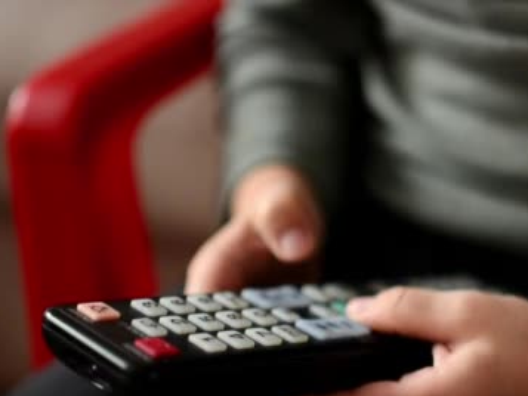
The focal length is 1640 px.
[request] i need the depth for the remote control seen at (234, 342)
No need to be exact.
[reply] approximately 0.48 meters
